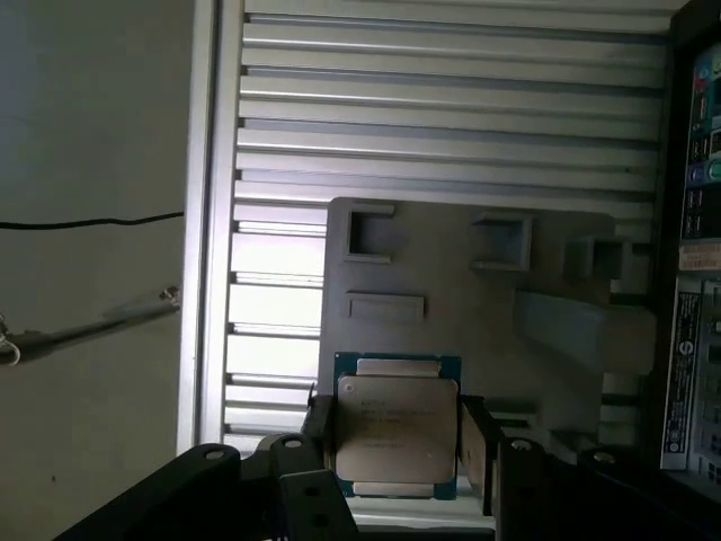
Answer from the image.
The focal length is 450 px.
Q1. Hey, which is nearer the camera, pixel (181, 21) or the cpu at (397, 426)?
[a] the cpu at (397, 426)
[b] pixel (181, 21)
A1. [a]

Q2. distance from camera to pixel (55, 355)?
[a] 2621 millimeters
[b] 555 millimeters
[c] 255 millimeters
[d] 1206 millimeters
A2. [d]

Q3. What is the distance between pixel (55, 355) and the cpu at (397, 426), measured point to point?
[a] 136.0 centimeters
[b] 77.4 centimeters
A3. [a]

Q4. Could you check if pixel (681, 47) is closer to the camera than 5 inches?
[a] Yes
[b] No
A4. [b]

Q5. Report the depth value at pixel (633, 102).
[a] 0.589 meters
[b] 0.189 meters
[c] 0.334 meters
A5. [c]

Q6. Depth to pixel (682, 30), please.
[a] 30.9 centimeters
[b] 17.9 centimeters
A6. [a]

